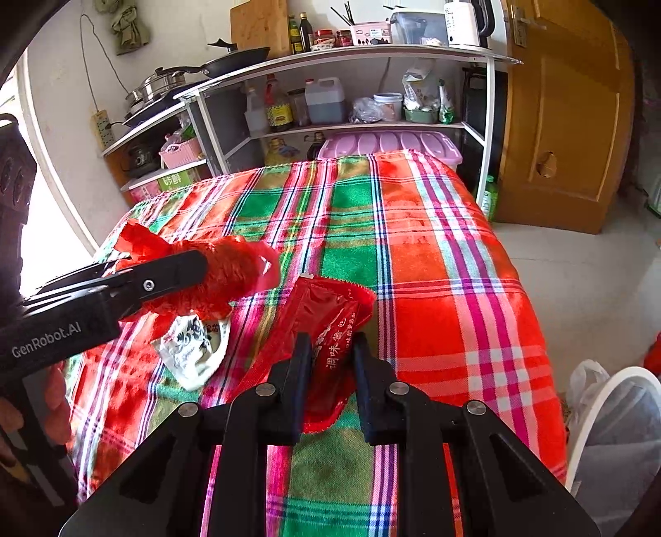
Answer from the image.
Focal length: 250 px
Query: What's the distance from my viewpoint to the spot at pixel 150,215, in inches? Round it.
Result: 14
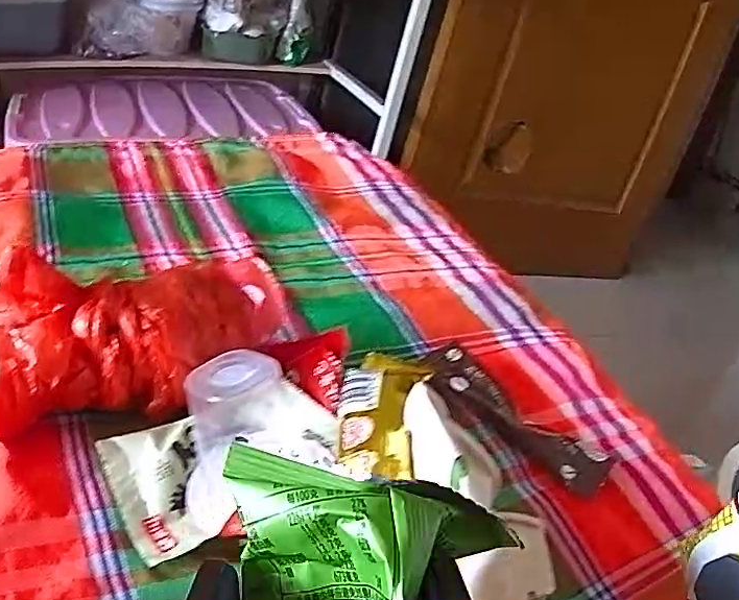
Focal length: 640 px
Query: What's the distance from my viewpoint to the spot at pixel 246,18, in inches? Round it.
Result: 44
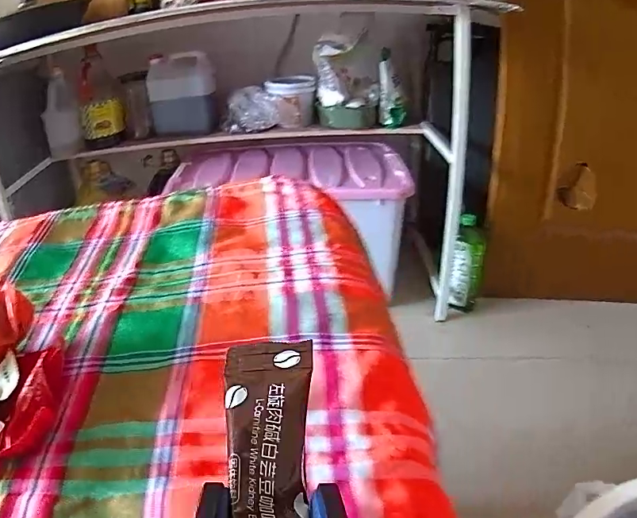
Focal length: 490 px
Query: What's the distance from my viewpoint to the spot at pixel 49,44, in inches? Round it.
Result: 32
